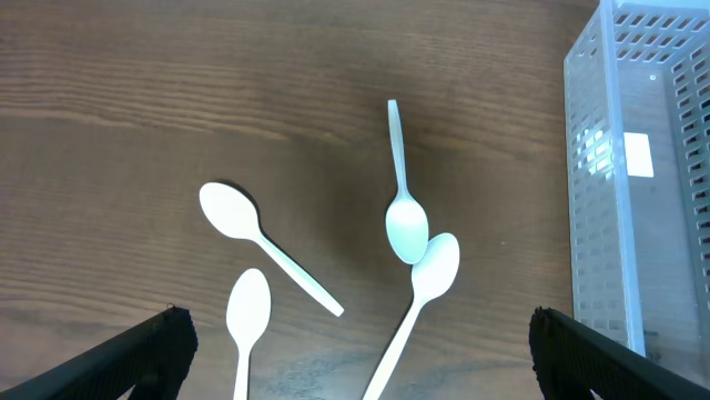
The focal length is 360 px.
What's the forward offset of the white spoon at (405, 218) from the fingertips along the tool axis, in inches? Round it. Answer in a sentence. Along the tool axis, the white spoon at (405, 218) sits beyond the tool tip by 8 in.
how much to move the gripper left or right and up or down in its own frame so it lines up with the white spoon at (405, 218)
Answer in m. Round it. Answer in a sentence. To center the white spoon at (405, 218) on the tool axis, the gripper moves 0.04 m to the right and 0.08 m down.
